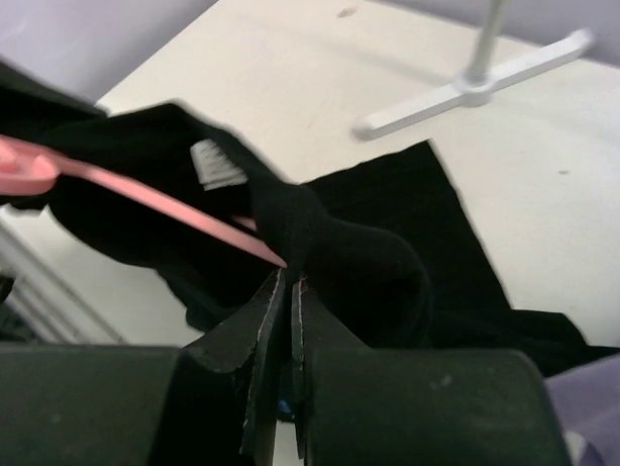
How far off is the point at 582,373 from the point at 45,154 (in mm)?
298

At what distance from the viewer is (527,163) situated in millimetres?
514

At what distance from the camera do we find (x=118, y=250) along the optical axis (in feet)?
0.77

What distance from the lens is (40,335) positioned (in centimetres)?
48.8

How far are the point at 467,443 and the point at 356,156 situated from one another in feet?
1.78

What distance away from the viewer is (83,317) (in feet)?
1.62

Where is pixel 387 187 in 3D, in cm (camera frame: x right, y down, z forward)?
(10.1, -6.0, 52.0)

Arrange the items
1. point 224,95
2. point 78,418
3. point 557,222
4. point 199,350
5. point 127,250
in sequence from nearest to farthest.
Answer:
point 78,418
point 199,350
point 127,250
point 557,222
point 224,95

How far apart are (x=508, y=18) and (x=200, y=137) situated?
63.0 centimetres

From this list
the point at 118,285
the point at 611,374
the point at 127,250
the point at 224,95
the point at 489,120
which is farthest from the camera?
the point at 224,95

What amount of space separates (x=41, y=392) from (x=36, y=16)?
77.1 cm

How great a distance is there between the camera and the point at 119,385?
3.2cm

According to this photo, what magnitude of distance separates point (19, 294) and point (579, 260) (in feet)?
2.31

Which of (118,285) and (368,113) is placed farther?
(368,113)

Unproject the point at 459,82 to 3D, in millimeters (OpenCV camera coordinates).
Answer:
(215, -215, 565)

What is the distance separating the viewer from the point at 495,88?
1.877ft

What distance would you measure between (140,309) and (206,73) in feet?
1.42

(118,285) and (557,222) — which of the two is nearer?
(557,222)

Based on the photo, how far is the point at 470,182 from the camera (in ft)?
1.68

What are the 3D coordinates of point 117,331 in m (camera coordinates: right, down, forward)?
(-0.233, 0.119, 0.474)

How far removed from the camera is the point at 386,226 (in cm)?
49.1

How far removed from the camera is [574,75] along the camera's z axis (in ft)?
1.90

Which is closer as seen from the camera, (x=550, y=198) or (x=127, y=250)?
(x=127, y=250)
